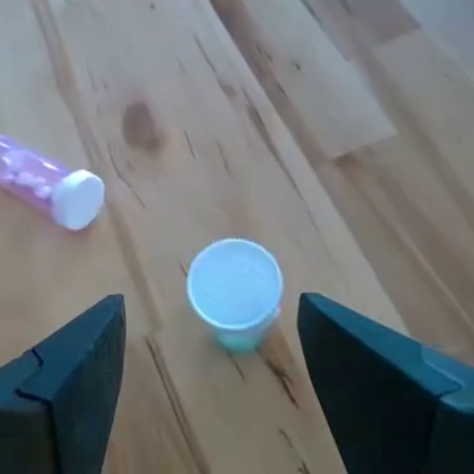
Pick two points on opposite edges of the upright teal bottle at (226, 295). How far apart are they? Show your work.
Physical size ≈ 2.5 cm
Endpoints: (188, 295), (281, 295)
Apparent size = 281 − 188 = 93 px
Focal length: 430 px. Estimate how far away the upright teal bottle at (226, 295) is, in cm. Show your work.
Depth = focal length × physical size / apparent size = 430 × 2.5 / 93 = 11.6 cm
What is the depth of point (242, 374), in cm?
16.6
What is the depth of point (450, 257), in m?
0.171
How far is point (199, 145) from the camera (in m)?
0.209
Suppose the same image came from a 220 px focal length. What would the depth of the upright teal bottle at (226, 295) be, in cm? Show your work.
Depth = focal length × physical size / apparent size = 220 × 2.5 / 93 = 5.9 cm
